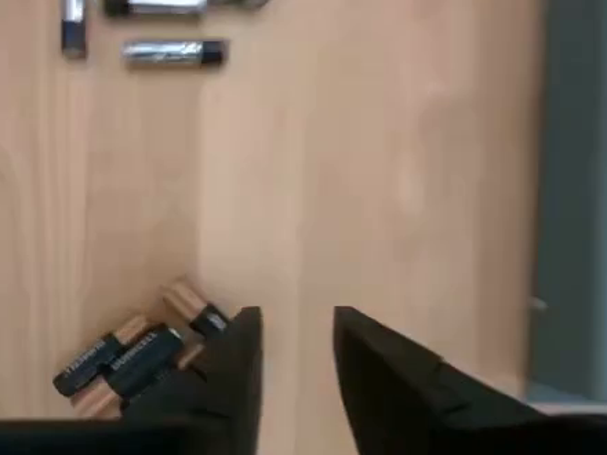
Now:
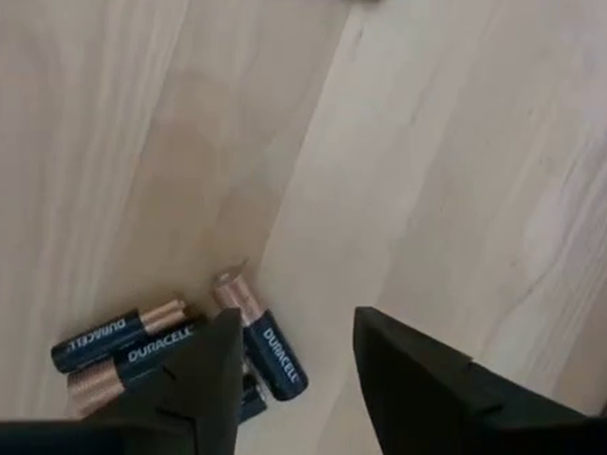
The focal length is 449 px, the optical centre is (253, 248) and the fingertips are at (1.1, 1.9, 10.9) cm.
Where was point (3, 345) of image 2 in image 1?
[14, 388]
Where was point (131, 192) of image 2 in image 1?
[84, 245]
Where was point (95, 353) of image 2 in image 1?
[87, 372]
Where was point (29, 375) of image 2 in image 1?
[39, 407]
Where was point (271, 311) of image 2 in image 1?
[212, 301]
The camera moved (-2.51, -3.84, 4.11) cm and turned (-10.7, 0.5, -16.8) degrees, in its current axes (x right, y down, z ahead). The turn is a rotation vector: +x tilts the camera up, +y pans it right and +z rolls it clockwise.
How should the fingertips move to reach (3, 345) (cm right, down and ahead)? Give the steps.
In image 1: (14, 388)
Lens distortion: small
Without the rotation = (14, 388) rotated by (10.7, -0.5, 16.8) degrees = (-3, 229)
Disparity in y = 229 − 345 = -116 px
Pixels from centre = 229 − 248 = -19 px
Depth = (focal length × move down − pixels from centre × move ahead) / disparity = (449 × (-3.84) − (-19) × 4.11) / (-116) = (-1724.16 − (-78.09)) / (-116) = -1646.07 / (-116) = 14.2 cm
Right of the camera = (x − centre x) × depth / focal length = (3 − 253) × 14.2 / 449 = -7.9 cm
Down from the camera = (y − centre y) × depth / focal length = (345 − 248) × 14.2 / 449 = 3.1 cm
From the fingertips = (right, down, depth) − fingertips = (-7.9, 3.1, 14.2) − (1.1, 1.9, 10.9) = (-9.0, 1.2, 3.3) cm
If I closed now, would that point be between the fingertips? no
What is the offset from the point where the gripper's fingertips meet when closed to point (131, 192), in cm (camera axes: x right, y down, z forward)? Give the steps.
In image 1: (84, 245)
Lens distortion: small
Without the rotation = (84, 245) rotated by (10.7, -0.5, 16.8) degrees = (95, 110)
Disparity in y = 110 − 192 = -82 px
Pixels from centre = 110 − 248 = -138 px
Depth = (focal length × move down − pixels from centre × move ahead) / disparity = (449 × (-3.84) − (-138) × 4.11) / (-82) = (-1724.16 − (-567.18)) / (-82) = -1156.98 / (-82) = 14.1 cm
Right of the camera = (x − centre x) × depth / focal length = (131 − 253) × 14.1 / 449 = -3.8 cm
Down from the camera = (y − centre y) × depth / focal length = (192 − 248) × 14.1 / 449 = -1.8 cm
From the fingertips = (right, down, depth) − fingertips = (-3.8, -1.8, 14.1) − (1.1, 1.9, 10.9) = (-4.9, -3.7, 3.2) cm
If I closed now, would that point be between the fingertips? no
